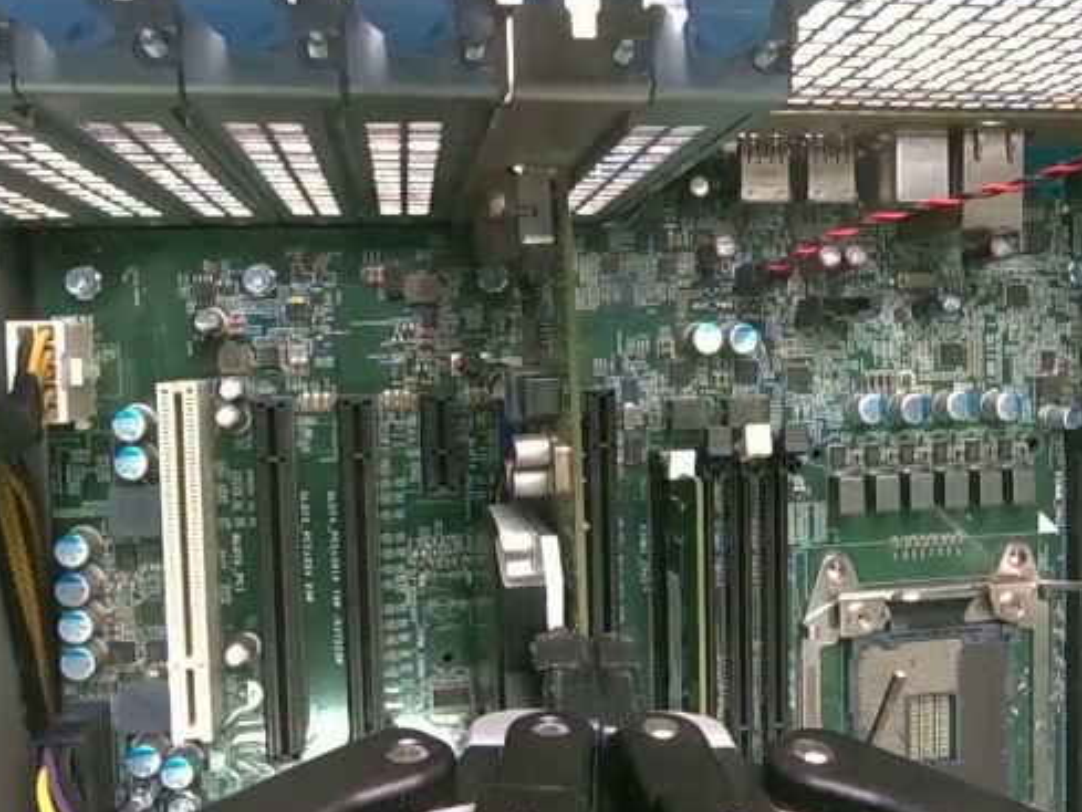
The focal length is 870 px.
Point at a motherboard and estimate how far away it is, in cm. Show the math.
Position in the image: (768, 476)
Opposite edges: (52, 502), (1067, 478)
Apparent size = √((1067 − 52)² + (502 − 478)²) = 1015 px
Real size ≈ 27.7 cm
Depth = focal length × real size / apparent size = 870 × 27.7 / 1015 = 23.7 cm
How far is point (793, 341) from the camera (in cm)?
23.9
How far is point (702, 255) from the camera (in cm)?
23.2
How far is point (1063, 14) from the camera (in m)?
0.15
